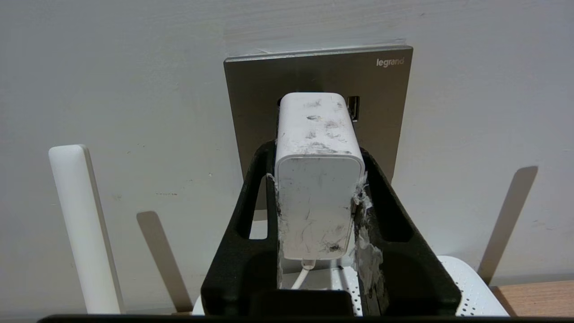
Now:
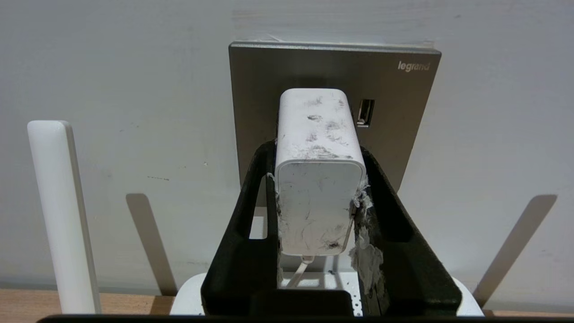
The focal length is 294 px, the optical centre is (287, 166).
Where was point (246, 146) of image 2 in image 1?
[247, 153]
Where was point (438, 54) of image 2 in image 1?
[410, 48]
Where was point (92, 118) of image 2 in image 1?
[100, 143]
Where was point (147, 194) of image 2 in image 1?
[157, 211]
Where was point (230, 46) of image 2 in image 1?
[225, 62]
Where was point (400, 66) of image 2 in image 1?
[378, 63]
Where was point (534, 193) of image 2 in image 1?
[516, 167]
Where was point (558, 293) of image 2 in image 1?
[556, 261]
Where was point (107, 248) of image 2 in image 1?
[121, 270]
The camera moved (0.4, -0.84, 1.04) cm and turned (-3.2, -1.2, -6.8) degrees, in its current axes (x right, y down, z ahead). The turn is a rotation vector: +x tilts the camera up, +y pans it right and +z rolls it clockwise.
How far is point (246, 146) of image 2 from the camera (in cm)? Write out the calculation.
Match in image 1: (247, 153)
Lens distortion: small
Without the rotation = (247, 153) rotated by (3.2, 1.2, 6.8) degrees = (256, 132)
Disparity in y = 132 - 146 = -14 px
Pixels from centre = 132 - 166 = -34 px
Depth = (focal length * move down - pixels from centre * move ahead) / disparity = (294 * (-0.84) - (-34) * 1.04) / (-14) = (-246.96 - (-35.36)) / (-14) = -211.6 / (-14) = 15.1 cm
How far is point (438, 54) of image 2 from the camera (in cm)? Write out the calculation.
Match in image 1: (410, 48)
Lens distortion: small
Without the rotation = (410, 48) rotated by (3.2, 1.2, 6.8) degrees = (435, 44)
Disparity in y = 44 - 54 = -10 px
Pixels from centre = 44 - 166 = -122 px
Depth = (focal length * move down - pixels from centre * move ahead) / disparity = (294 * (-0.84) - (-122) * 1.04) / (-10) = (-246.96 - (-126.88)) / (-10) = -120.08 / (-10) = 12.0 cm
